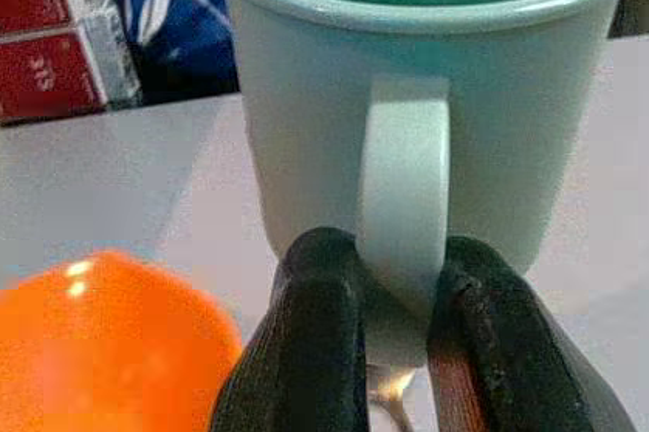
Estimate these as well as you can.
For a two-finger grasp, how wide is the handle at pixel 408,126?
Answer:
~0.012 metres
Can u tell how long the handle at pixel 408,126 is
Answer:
~0.033 metres
